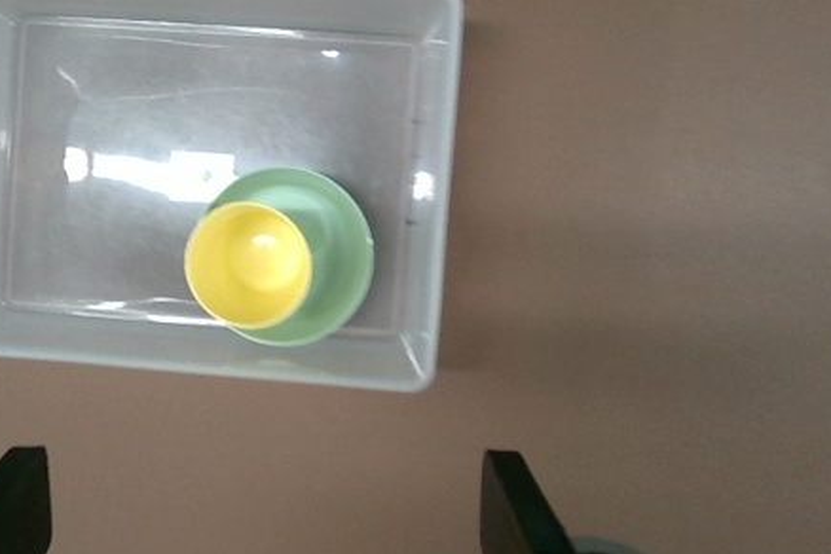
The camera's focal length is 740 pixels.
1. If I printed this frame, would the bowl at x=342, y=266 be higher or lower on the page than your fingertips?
Higher.
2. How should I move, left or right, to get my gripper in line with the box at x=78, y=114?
Left.
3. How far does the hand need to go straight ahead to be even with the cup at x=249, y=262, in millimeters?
285 mm.
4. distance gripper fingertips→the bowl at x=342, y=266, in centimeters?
31.8 cm.
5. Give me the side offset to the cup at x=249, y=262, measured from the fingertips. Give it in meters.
0.028 m left.
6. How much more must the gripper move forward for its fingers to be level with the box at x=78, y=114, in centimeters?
38.5 cm.
